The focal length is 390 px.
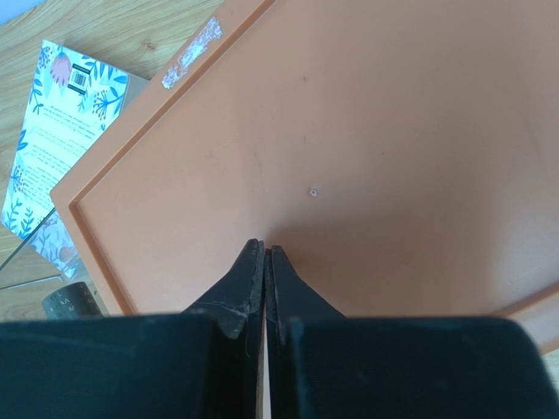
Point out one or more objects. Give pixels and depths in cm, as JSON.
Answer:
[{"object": "orange box", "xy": [437, 125], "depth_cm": 12.8}]

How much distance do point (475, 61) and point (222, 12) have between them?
9.4 centimetres

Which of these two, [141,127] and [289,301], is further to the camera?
[141,127]

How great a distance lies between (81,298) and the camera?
0.266 m

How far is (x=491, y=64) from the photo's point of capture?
12.0cm

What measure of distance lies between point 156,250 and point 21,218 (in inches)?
12.12

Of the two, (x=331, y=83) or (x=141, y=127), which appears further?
(x=141, y=127)

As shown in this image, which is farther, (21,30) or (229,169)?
(21,30)

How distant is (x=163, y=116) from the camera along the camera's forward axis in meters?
0.169

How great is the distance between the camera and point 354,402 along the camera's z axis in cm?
3.0

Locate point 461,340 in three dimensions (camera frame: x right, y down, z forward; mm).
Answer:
(15, 11, 33)

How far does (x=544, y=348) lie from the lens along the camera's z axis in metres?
0.116

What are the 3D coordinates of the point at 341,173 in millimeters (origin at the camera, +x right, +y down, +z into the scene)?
(22, -13, 141)

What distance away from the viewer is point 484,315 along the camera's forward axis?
0.410ft

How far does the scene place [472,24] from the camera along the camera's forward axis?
0.121m

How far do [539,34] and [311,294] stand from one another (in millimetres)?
101

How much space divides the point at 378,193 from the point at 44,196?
0.364 m

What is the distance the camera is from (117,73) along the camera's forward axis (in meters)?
0.331
